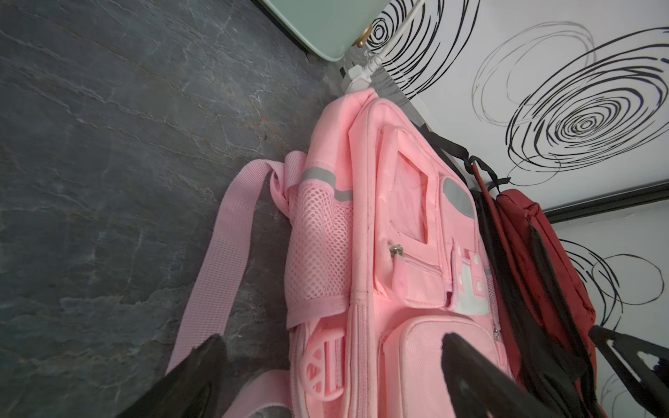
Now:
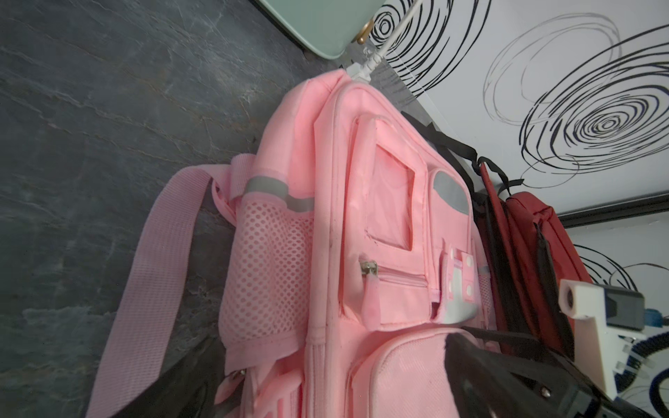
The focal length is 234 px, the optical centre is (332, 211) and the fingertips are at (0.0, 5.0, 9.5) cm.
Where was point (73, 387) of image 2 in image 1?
[110, 374]
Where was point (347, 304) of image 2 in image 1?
[379, 280]
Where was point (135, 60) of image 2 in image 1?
[153, 58]
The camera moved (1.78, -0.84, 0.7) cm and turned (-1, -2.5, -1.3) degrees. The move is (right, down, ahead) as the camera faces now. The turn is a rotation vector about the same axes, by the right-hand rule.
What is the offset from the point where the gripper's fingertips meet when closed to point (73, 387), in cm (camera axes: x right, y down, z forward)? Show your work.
Same point in image 1: (110, 374)
Lens distortion: small
Corrected for the turn = (110, 374) rotated by (1, 2.5, 1.3) degrees = (128, 357)
Parallax in x = 128 − 73 = 55 px
Pixels from centre = 128 − 332 = -204 px
Depth = (focal length × move right − pixels from centre × move ahead) ÷ parallax = (234 × 1.78 − (-204) × 0.7) ÷ 55 = (416.52 − (-142.8)) ÷ 55 = 559.32 ÷ 55 = 10.2 cm
Right of the camera ≈ -11.4 cm
Down from the camera ≈ 7.2 cm
Offset = (right, down, depth) − fingertips = (-11.4, 7.2, 10.2) − (0.0, 5.0, 9.5) = (-11.4, 2.2, 0.7) cm
Is that point where the fingertips would close? no
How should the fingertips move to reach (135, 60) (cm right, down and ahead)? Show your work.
Same point in image 1: (153, 58)
Lens distortion: small
Corrected for the turn = (153, 58) rotated by (1, 2.5, 1.3) degrees = (170, 53)
Parallax in x = 170 − 135 = 35 px
Pixels from centre = 170 − 332 = -162 px
Depth = (focal length × move right − pixels from centre × move ahead) ÷ parallax = (234 × 1.78 − (-162) × 0.7) ÷ 35 = (416.52 − (-113.4)) ÷ 35 = 529.92 ÷ 35 = 15.1 cm
Right of the camera ≈ -12.8 cm
Down from the camera ≈ -9.2 cm
Offset = (right, down, depth) − fingertips = (-12.8, -9.2, 15.1) − (0.0, 5.0, 9.5) = (-12.8, -14.2, 5.6) cm
Is that point where the fingertips would close? no
